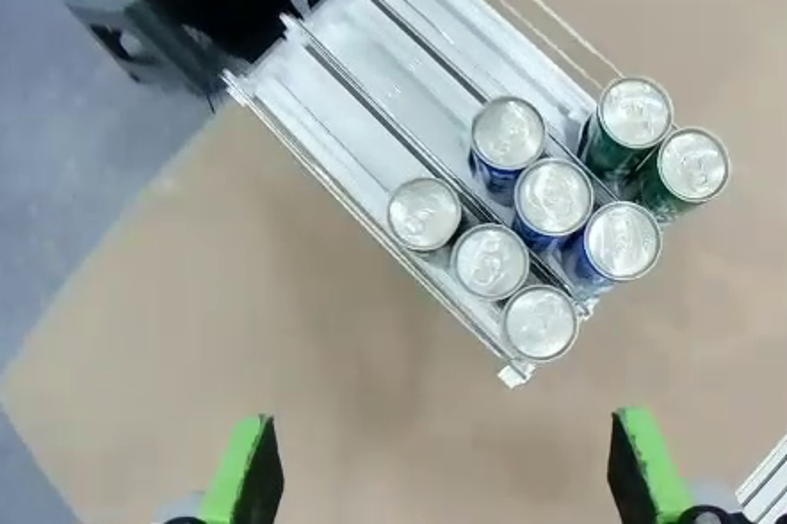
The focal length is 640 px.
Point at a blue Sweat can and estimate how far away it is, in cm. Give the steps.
Position in the image: (615, 248)
Opposite edges: (588, 224), (639, 275)
Size in the image = sqrt((639 - 588)^2 + (275 - 224)^2) = 72 px
Actual size: about 4.7 cm
Distance from the camera = focal length * actual size / size in the image = 640 * 4.7 / 72 = 41.8 cm
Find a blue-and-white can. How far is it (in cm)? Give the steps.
Position in the image: (508, 131)
Opposite edges: (472, 126), (530, 163)
Size in the image = sqrt((530 - 472)^2 + (163 - 126)^2) = 69 px
Actual size: about 4.7 cm
Distance from the camera = focal length * actual size / size in the image = 640 * 4.7 / 69 = 43.6 cm
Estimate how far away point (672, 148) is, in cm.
41.1
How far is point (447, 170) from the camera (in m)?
0.560
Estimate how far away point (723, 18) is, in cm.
56.3
